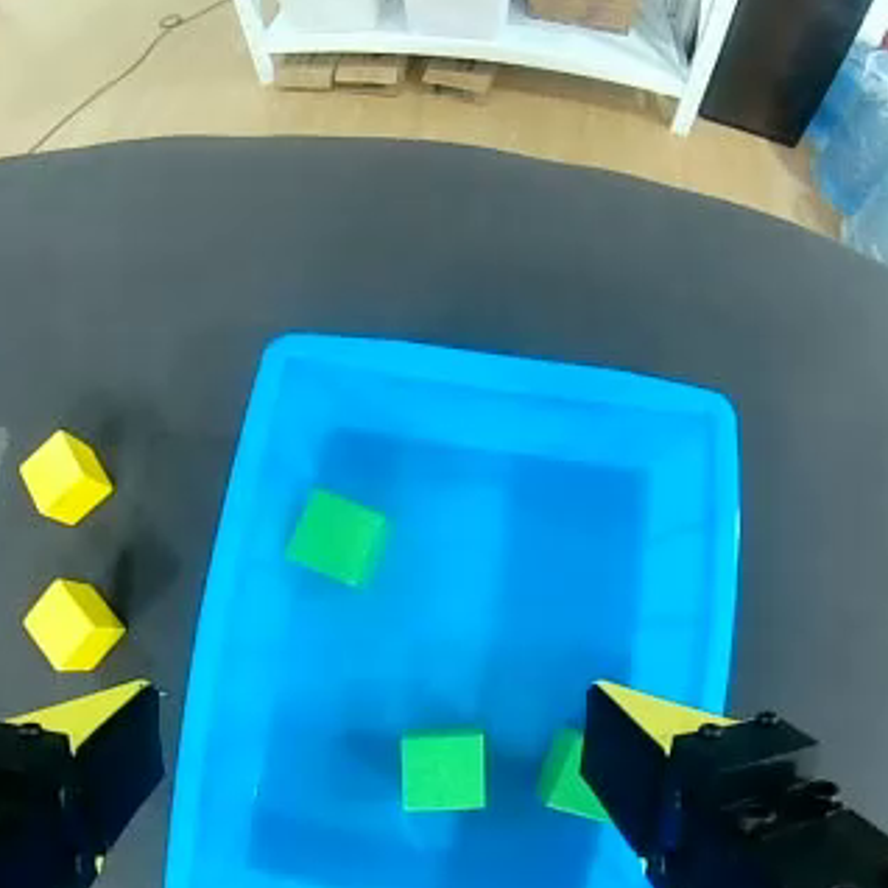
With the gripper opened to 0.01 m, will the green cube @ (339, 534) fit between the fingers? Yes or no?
no
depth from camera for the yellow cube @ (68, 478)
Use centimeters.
24.3
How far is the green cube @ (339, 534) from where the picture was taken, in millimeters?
221
